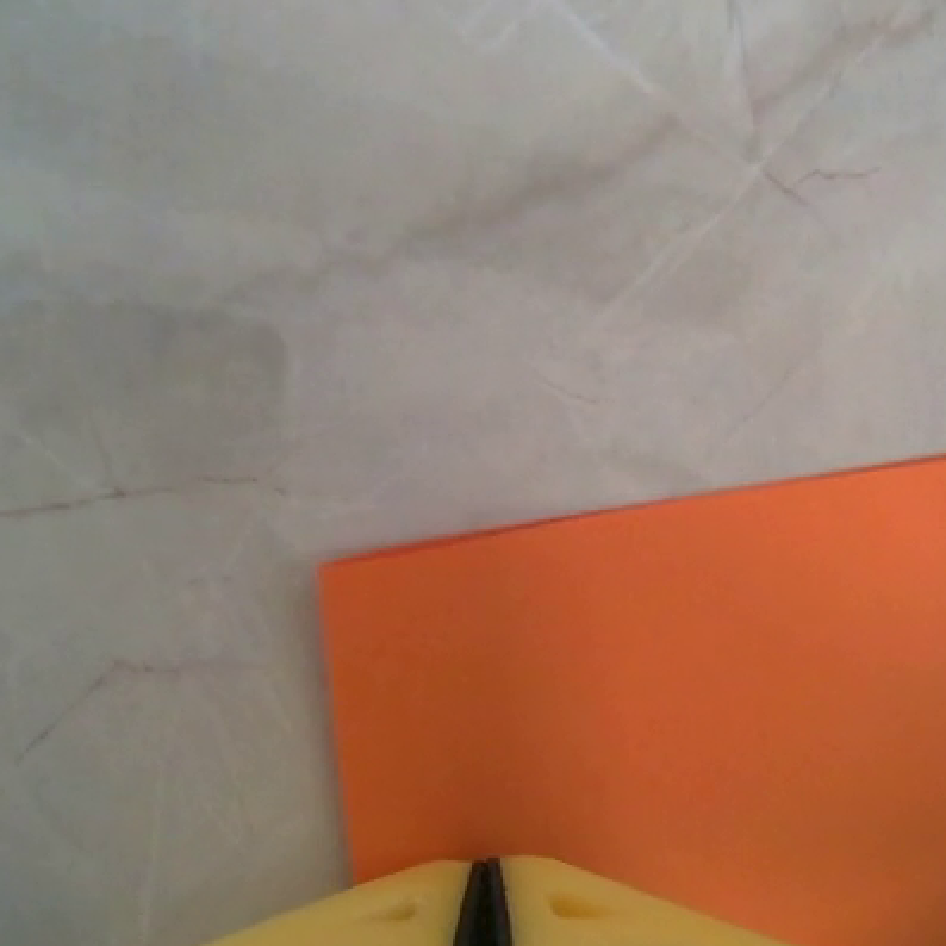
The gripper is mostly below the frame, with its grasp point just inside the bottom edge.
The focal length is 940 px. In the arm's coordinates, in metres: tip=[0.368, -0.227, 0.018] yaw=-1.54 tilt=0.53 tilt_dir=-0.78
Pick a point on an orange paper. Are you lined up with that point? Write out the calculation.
Orange paper: pixel (775, 704)
Where the gripper would land: (480, 905)
Gap right in the picture ≈ 0.035 m
Gap up in the picture ≈ 0.017 m
Picture right, in the arm's axes = (cos(yaw), sin(yaw)) = (cos(-1.54), sin(-1.54)) = (0.031, -1.000)
Picture up, in the arm's axes = (-sin(yaw), cos(yaw)) = (1.000, 0.031)
Move = gap right × picture right + gap up × picture up = 0.035 × (0.031, -1.000) + 0.017 × (1.000, 0.031) = (0.018, -0.034) m
New position = tip + move = (0.368, -0.227) + (0.018, -0.034) = (0.386, -0.261) m
Length of the move = √(0.018² + (-0.034)²) = 0.038 m
Lined up (within 0.02 m)? 0.038 ≥ 0.02, so no
